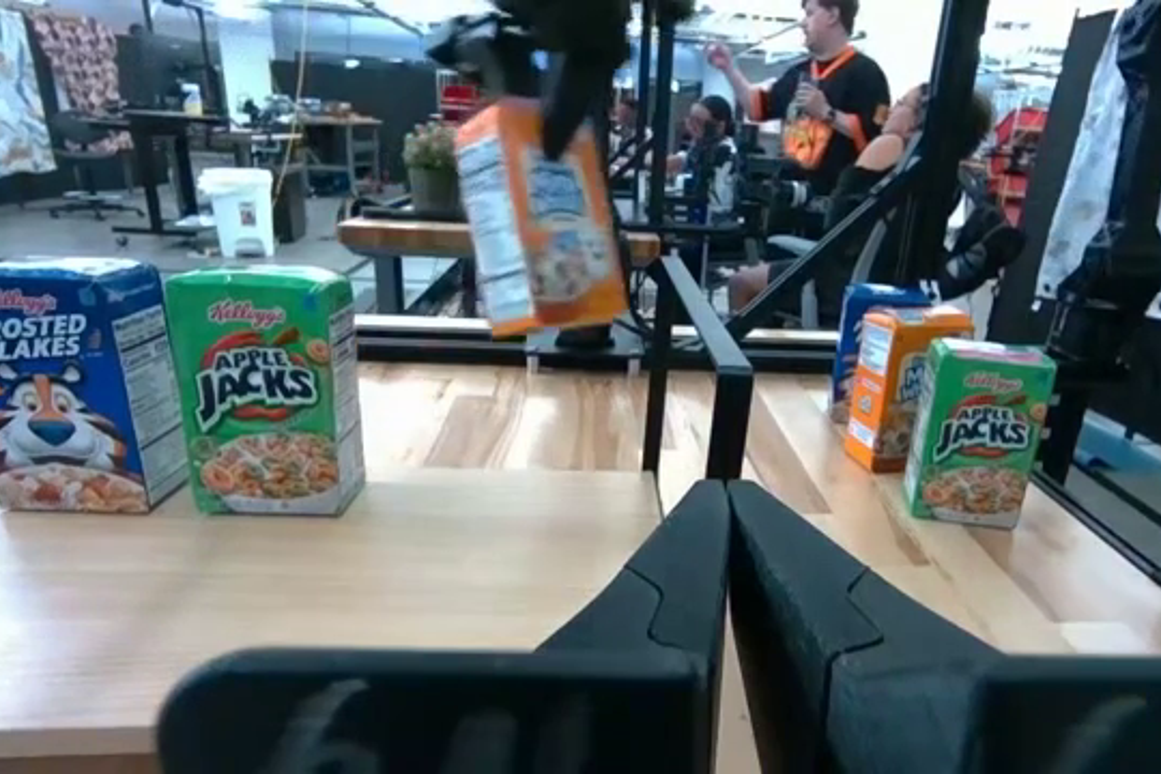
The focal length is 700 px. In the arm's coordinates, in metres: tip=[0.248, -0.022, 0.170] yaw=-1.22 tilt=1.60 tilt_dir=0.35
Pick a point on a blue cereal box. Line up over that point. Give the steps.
Blue cereal box: pixel (78, 405)
Going straight down, the gripper lands: below the picture
Offset right in the picture ≈ -0.289 m
Offset up in the picture ≈ 0.212 m
Picture right, in the arm's axes = (cos(yaw), sin(yaw)) = (cos(-1.22), sin(-1.22)) = (0.344, -0.939)
Picture up, in the arm's axes = (-sin(yaw), cos(yaw)) = (0.939, 0.344)
Move = offset right × picture right + offset up × picture up = -0.289 × (0.344, -0.939) + 0.212 × (0.939, 0.344) = (0.100, 0.344) m
New position = tip + move = (0.248, -0.022) + (0.100, 0.344) = (0.348, 0.322) m
Length of the move = √(0.100² + 0.344²) = 0.358 m
Lined up to begin with (within 0.02 m)? 0.358 ≥ 0.02, so no
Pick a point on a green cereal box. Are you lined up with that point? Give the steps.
Green cereal box: pixel (987, 379)
Going straight down, the gripper lands: below the picture
Offset right in the picture ≈ 0.200 m
Offset up in the picture ≈ 0.332 m
Picture right, in the arm's axes = (cos(yaw), sin(yaw)) = (cos(-1.22), sin(-1.22)) = (0.344, -0.939)
Picture up, in the arm's axes = (-sin(yaw), cos(yaw)) = (0.939, 0.344)
Move = offset right × picture right + offset up × picture up = 0.200 × (0.344, -0.939) + 0.332 × (0.939, 0.344) = (0.381, -0.074) m
New position = tip + move = (0.248, -0.022) + (0.381, -0.074) = (0.629, -0.096) m
Length of the move = √(0.381² + (-0.074)²) = 0.388 m
Lined up (within 0.02 m)? 0.388 ≥ 0.02, so no
